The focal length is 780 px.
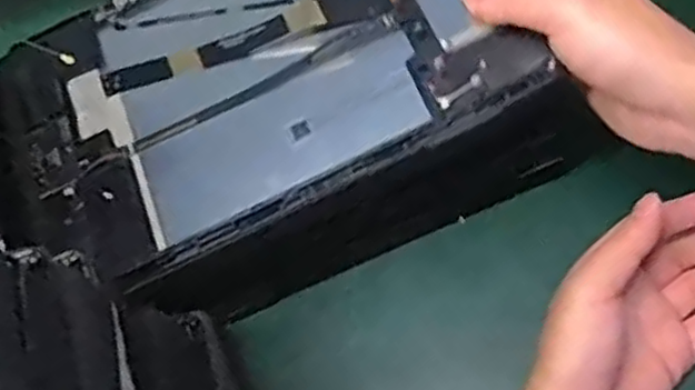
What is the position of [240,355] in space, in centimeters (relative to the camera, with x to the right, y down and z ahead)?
(-4.7, 7.4, 37.7)

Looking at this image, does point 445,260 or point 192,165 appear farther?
point 445,260

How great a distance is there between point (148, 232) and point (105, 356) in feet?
0.44

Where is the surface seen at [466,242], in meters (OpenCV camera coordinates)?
(0.065, 0.025, 0.411)

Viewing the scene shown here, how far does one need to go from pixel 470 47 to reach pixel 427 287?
13.3cm

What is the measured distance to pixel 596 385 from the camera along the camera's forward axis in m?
0.32

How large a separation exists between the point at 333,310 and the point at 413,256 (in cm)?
5.0

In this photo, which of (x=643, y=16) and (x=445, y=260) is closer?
(x=643, y=16)

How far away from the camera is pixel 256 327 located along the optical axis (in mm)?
384

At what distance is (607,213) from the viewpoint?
39.8 centimetres

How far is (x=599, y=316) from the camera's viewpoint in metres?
0.32

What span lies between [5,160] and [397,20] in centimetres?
19.0

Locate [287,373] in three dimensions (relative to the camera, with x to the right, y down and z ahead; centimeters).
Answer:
(-2.6, 8.4, 38.1)

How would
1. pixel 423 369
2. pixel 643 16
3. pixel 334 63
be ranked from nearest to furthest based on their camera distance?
pixel 643 16, pixel 334 63, pixel 423 369

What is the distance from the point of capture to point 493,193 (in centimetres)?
39.8

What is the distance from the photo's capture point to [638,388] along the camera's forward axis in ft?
1.11

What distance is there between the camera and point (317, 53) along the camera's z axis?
0.36 m

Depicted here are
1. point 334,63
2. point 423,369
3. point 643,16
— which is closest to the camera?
point 643,16

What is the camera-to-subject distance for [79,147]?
382mm

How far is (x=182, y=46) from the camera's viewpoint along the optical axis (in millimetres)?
392

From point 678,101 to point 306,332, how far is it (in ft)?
0.68

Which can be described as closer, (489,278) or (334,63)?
(334,63)

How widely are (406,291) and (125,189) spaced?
144mm
